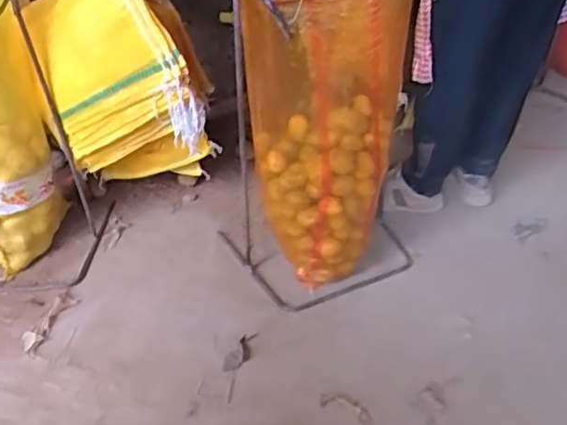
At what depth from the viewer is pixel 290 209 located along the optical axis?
1340 mm

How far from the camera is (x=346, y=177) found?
1.26 m

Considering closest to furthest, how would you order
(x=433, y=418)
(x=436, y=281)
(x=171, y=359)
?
(x=433, y=418)
(x=171, y=359)
(x=436, y=281)

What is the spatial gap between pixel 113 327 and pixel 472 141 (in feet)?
3.35

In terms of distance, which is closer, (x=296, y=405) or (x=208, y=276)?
(x=296, y=405)

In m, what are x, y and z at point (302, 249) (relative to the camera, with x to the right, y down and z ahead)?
(0.043, 0.085, 1.376)

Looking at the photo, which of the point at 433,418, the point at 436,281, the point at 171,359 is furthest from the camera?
the point at 436,281

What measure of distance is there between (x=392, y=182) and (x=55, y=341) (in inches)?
37.54

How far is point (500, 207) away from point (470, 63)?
423mm

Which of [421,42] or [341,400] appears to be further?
[421,42]

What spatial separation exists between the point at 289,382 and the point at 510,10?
89.1 centimetres

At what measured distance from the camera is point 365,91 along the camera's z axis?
128.6cm

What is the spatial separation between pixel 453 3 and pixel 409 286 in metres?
0.63

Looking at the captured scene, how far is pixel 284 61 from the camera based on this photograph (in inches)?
44.15

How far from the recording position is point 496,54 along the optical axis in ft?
4.60

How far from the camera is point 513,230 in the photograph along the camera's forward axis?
5.247 ft

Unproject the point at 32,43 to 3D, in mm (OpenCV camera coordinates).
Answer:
(-573, -386, 1309)

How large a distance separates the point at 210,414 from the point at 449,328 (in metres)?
0.56

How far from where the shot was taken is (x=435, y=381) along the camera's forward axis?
1229 millimetres

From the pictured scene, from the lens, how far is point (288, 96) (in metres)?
1.22

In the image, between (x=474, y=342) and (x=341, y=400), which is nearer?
(x=341, y=400)

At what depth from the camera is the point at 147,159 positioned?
159.3 cm

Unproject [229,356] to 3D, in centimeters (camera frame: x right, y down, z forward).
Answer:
(-11.8, 31.6, 127.7)
